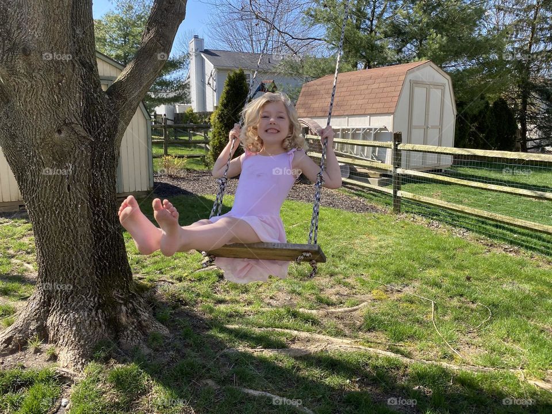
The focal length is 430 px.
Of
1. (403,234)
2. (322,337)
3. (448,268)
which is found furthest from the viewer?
(403,234)

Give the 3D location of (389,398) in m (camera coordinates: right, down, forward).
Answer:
(0.74, 1.25, 2.83)

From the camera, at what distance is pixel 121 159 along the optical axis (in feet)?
26.8

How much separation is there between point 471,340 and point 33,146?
358cm

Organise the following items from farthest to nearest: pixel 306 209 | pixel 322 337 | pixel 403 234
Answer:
pixel 306 209
pixel 403 234
pixel 322 337

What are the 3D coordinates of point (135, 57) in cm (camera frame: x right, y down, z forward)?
(-109, -116, 336)

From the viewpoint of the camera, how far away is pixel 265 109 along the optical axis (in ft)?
10.0

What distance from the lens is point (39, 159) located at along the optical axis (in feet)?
9.47

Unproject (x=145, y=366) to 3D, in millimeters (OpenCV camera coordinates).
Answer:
(-899, 1097, 2980)

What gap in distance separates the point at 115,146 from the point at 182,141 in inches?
436

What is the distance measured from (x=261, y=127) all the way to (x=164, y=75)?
18.2 m

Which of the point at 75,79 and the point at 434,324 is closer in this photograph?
the point at 75,79

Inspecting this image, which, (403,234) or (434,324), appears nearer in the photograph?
(434,324)

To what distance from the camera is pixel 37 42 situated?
8.98 ft

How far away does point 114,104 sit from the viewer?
3.18 metres

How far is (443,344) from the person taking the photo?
3447 millimetres

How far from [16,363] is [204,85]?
88.9 feet

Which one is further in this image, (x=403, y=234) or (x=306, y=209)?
(x=306, y=209)

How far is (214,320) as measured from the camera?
373 cm

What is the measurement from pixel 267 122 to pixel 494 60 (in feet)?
50.4

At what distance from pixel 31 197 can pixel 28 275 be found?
206 cm

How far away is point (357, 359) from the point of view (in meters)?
3.19

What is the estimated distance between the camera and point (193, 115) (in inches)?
848
